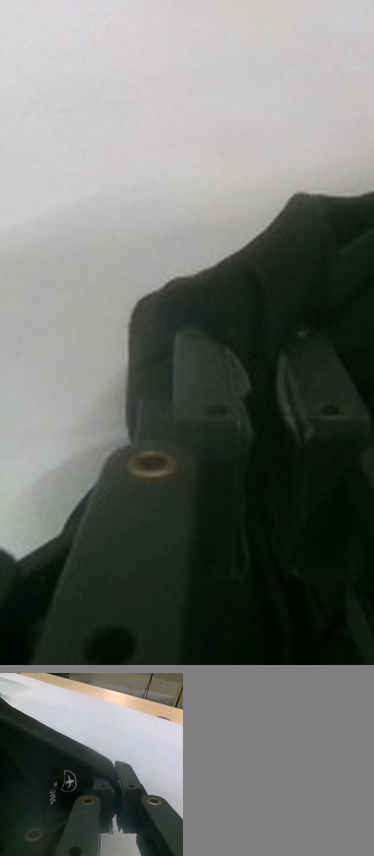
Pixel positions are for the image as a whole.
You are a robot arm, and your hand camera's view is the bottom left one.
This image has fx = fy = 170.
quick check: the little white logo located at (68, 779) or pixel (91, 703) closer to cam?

The little white logo located at (68, 779).

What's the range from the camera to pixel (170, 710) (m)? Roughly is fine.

0.40 meters.

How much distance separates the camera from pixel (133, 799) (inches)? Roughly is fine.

3 inches.

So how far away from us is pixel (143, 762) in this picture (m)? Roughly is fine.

0.26 meters.

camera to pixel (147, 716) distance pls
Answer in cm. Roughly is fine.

35 centimeters.

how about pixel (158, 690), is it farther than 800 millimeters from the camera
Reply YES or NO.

YES.

